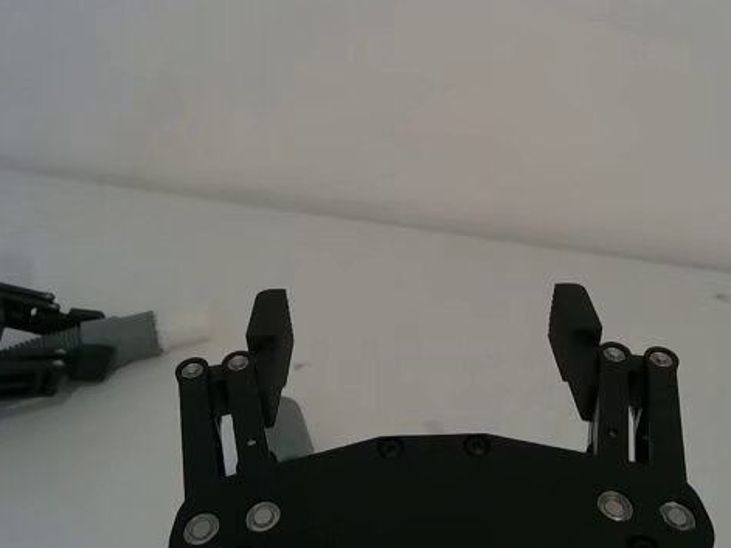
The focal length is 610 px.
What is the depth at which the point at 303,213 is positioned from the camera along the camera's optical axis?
18.07 inches

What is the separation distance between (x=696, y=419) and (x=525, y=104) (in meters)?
0.226

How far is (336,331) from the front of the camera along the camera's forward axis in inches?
14.03

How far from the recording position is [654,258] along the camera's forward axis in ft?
1.454

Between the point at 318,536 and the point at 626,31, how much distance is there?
37.4 cm

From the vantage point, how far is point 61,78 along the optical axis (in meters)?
0.491

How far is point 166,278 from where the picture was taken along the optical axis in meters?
0.391

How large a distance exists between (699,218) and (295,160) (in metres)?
0.304

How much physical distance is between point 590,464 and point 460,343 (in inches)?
9.45

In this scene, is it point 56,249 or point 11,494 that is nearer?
point 11,494

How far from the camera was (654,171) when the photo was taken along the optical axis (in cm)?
41.4

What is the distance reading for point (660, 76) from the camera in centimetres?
38.0

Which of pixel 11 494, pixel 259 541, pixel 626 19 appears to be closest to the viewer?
pixel 259 541

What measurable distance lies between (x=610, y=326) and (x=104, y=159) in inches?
16.51

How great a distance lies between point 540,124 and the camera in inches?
16.41

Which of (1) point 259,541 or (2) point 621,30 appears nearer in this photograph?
(1) point 259,541

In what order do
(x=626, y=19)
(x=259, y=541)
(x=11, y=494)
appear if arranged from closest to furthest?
(x=259, y=541), (x=11, y=494), (x=626, y=19)

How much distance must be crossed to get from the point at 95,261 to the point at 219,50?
6.95 inches

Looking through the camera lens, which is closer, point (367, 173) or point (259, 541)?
point (259, 541)

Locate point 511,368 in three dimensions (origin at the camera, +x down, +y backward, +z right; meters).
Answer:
(0.052, -0.338, 0.081)

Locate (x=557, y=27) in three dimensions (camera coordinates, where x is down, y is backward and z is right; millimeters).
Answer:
(-159, -378, 124)

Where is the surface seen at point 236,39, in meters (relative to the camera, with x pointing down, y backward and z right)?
(-0.171, -0.439, -0.094)

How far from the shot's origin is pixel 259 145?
480mm
